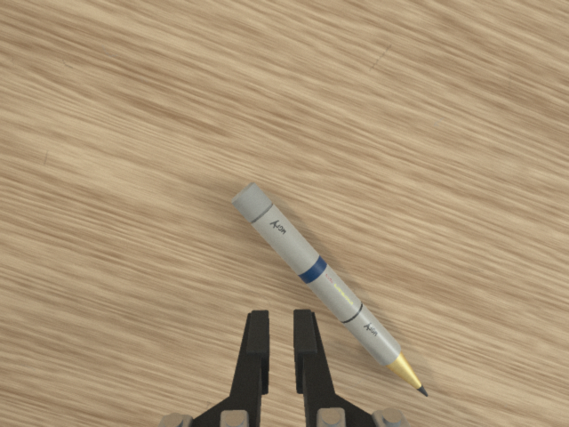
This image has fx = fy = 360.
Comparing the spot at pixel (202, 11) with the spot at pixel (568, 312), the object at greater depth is the spot at pixel (568, 312).
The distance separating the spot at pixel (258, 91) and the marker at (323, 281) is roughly 0.08 m.
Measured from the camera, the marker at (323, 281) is 0.14 m away.
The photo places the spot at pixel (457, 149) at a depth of 0.14 m.
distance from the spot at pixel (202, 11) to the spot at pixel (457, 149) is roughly 0.11 m
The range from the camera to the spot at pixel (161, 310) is 0.16 m.
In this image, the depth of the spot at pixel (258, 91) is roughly 0.14 m.
